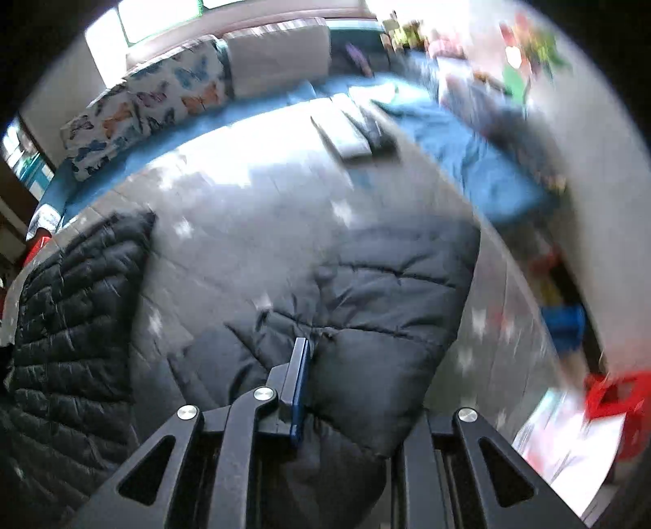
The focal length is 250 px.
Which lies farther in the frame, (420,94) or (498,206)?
(420,94)

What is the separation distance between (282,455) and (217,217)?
0.224 meters

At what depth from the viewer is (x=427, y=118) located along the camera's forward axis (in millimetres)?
724

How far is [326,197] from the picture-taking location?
9.33 inches

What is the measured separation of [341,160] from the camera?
26.3 cm

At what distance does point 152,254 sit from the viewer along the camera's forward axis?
216 millimetres

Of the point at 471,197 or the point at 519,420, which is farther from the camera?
the point at 471,197

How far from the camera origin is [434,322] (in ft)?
0.332

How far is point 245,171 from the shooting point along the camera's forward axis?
0.258 meters

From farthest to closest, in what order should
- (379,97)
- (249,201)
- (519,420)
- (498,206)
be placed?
(379,97)
(498,206)
(249,201)
(519,420)

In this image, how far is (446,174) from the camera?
0.250 meters

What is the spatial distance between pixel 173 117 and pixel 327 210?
3.860 ft

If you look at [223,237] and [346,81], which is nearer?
[223,237]

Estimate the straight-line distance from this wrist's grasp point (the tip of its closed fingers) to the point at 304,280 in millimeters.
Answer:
77

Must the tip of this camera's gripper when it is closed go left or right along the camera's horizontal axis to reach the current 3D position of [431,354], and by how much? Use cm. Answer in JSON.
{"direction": "right", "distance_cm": 4.2}

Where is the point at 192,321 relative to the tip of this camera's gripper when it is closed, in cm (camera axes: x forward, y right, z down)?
(5.4, -11.1, -0.3)

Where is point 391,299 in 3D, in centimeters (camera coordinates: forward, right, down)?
(11.5, 3.1, 0.9)

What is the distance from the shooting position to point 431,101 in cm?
78.8

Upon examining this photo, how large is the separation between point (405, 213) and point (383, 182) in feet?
0.151

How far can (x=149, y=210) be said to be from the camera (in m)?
0.238

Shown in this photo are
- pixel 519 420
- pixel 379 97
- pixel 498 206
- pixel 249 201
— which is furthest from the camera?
pixel 379 97

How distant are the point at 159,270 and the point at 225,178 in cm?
12.9

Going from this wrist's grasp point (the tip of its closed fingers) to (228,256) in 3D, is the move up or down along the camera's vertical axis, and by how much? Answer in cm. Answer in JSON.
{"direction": "up", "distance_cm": 5.9}

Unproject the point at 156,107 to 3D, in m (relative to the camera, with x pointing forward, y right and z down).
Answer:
(0.743, -0.788, -0.805)

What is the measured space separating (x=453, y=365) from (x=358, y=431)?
0.415 feet

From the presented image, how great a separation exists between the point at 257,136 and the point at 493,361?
14.66 inches

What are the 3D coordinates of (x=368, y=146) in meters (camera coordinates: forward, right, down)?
(0.259, 0.049, -0.157)
